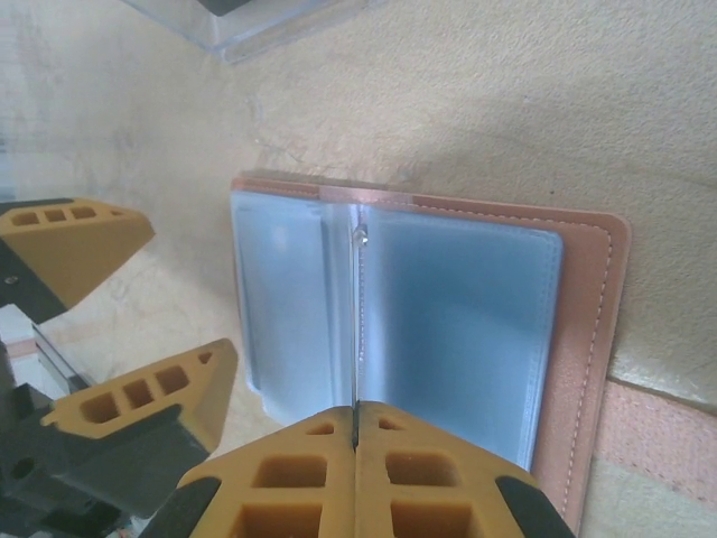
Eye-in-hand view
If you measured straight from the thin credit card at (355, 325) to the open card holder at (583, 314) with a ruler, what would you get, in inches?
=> Just about 3.1 inches.
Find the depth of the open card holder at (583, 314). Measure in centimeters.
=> About 11.0 centimeters from the camera.
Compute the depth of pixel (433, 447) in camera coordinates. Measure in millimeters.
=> I'd estimate 72 millimeters.
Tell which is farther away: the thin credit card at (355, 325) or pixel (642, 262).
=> Probably the thin credit card at (355, 325).
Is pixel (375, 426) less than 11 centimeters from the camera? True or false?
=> True.
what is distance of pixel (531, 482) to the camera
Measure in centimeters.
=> Maybe 6.3 centimeters.
